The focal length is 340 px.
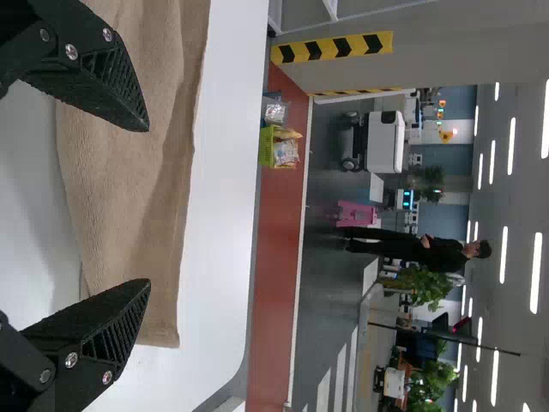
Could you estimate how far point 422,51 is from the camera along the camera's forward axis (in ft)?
6.66

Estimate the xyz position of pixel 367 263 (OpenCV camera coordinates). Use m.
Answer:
(1.751, 1.164, 6.642)

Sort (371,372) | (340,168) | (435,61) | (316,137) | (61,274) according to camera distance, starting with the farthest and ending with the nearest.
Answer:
1. (371,372)
2. (340,168)
3. (316,137)
4. (435,61)
5. (61,274)

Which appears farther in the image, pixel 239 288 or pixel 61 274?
pixel 239 288

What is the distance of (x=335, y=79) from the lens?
100.37 inches

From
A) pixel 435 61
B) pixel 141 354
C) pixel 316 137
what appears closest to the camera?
pixel 141 354

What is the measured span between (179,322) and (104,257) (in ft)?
0.48

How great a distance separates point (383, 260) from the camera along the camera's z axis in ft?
28.90

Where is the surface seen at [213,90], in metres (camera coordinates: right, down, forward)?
(-0.081, -0.140, 0.417)

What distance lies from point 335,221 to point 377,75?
2.16 meters

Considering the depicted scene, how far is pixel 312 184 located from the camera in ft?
10.93

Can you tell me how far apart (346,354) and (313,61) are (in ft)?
15.13

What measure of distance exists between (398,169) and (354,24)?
2.38m

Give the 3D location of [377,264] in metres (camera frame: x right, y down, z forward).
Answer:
(2.322, 1.436, 7.960)

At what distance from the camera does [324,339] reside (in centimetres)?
411.7

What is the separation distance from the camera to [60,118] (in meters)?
0.24

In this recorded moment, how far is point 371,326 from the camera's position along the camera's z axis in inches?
276.72

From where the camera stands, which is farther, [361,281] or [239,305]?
[361,281]

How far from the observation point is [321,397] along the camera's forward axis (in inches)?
163.43

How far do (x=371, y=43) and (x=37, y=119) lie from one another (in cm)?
214.2

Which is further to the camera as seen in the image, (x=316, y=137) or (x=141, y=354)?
(x=316, y=137)

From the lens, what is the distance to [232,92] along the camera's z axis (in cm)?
45.7

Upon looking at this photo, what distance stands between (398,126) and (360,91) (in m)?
1.39
